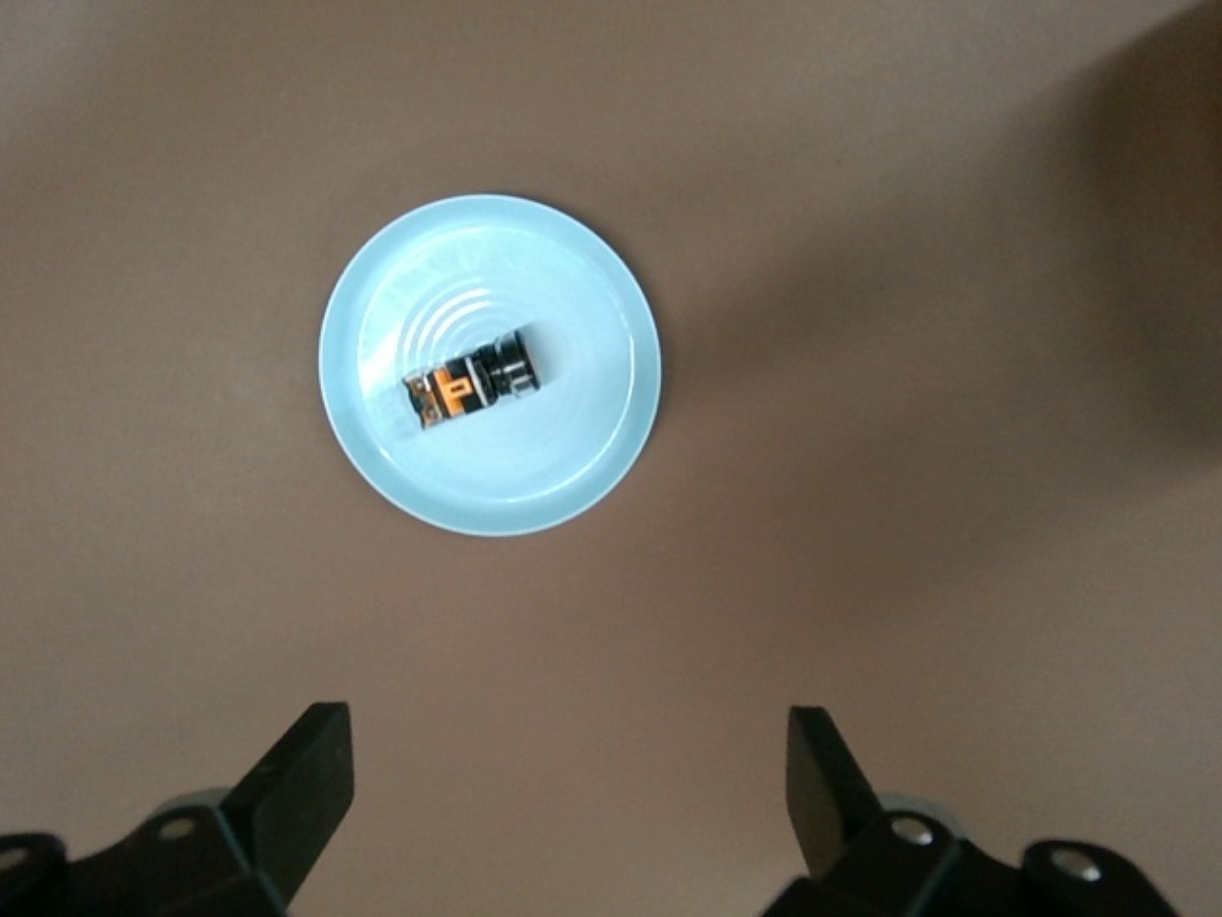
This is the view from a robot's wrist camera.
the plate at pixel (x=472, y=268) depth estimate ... 40.0 cm.
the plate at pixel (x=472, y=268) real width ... 18.4 cm.
